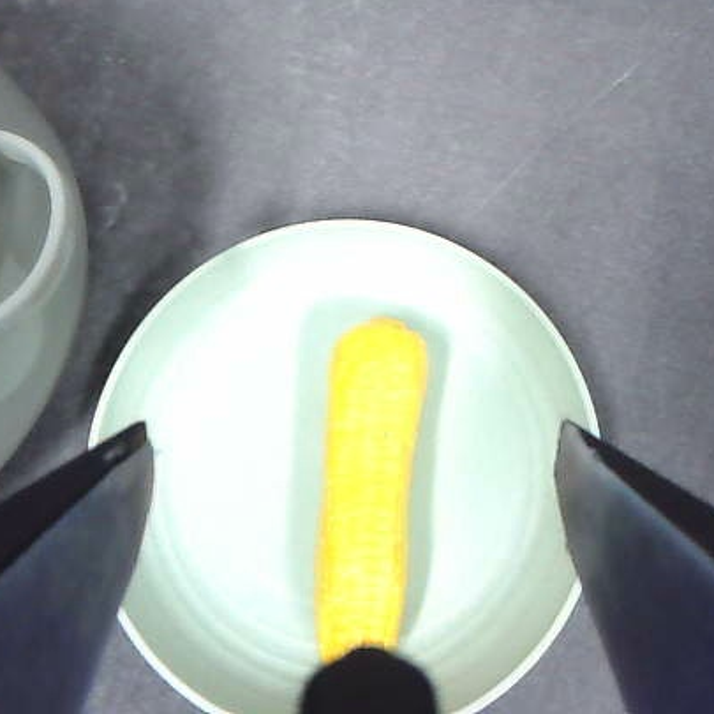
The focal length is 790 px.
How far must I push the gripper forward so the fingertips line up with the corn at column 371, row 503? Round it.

approx. 12 cm

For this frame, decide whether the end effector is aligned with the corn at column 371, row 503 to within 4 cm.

no

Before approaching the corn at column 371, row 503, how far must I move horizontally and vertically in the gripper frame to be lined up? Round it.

right: 1 cm, then down: 10 cm

